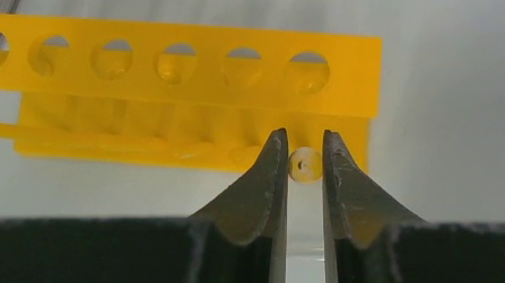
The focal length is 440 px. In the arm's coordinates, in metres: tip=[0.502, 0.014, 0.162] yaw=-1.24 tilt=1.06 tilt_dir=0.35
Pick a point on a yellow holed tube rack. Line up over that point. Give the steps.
Yellow holed tube rack: at (118, 91)
Spot straight below the gripper: (319, 155)
Gap right in the picture ≈ -0.095 m
Gap up in the picture ≈ 0.028 m
Picture right, in the arm's axes = (cos(yaw), sin(yaw)) = (cos(-1.24), sin(-1.24)) = (0.325, -0.946)
Picture up, in the arm's axes = (-sin(yaw), cos(yaw)) = (0.946, 0.325)
Move = gap right × picture right + gap up × picture up = -0.095 × (0.325, -0.946) + 0.028 × (0.946, 0.325) = (-0.004, 0.099) m
New position = tip + move = (0.502, 0.014) + (-0.004, 0.099) = (0.498, 0.113) m
Length of the move = √((-0.004)² + 0.099²) = 0.099 m
Lined up already (within 0.02 m)? 0.099 ≥ 0.02, so no
